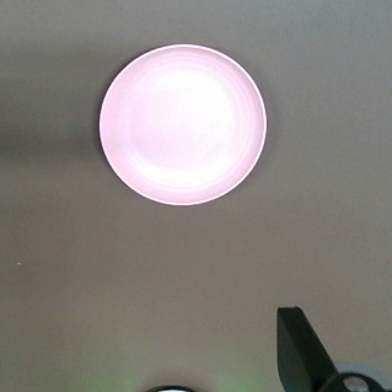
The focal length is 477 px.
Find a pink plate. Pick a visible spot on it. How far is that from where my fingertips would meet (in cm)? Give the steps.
Where the fingertips would meet: pixel (137, 316), depth ≈ 16.4 cm
Pink plate: pixel (181, 123), depth ≈ 57.0 cm
Ahead = object depth − fingertip depth = 57.0 − 16.4 = 40.6 cm
Right of the fingertips ≈ 2.5 cm
Down from the fingertips ≈ -8.4 cm
Total distance = √(ahead² + right² + down²) = √(40.6² + 2.5² + (-8.4)²) = 41.5 cm
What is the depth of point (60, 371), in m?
0.686
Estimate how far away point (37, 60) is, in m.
0.559
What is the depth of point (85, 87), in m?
0.568
